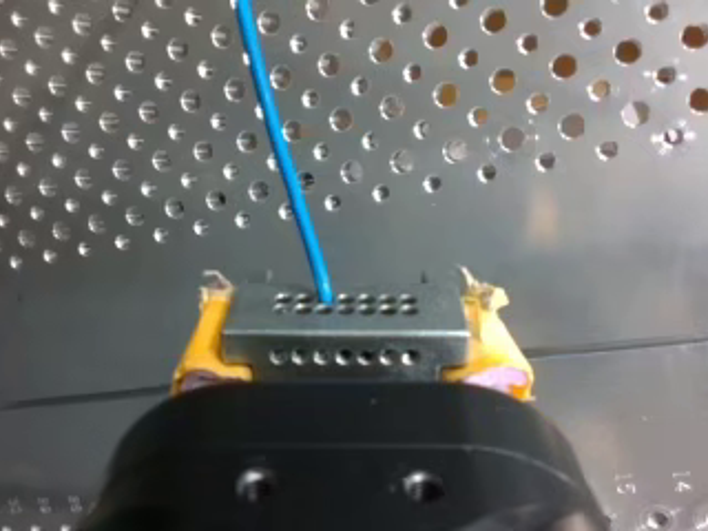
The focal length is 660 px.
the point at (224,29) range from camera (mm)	279
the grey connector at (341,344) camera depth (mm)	112
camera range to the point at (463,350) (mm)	111
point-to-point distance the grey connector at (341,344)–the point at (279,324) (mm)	11
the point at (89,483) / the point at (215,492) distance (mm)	315
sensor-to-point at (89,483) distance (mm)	348
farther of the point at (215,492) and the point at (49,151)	point at (49,151)
